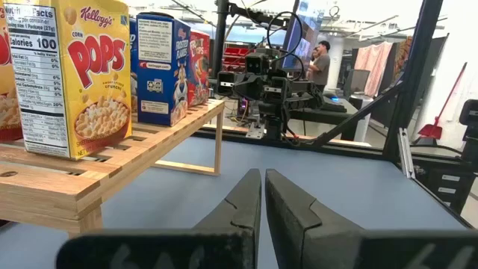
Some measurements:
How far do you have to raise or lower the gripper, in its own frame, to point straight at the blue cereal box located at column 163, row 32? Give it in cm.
up 7.2 centimeters
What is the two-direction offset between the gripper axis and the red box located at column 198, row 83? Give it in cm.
left 7.9 centimeters, up 0.4 centimeters
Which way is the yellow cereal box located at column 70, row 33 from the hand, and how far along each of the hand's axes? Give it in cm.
left 12.1 centimeters, up 6.5 centimeters, forward 7.1 centimeters
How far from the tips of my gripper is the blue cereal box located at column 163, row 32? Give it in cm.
about 21.4 centimeters
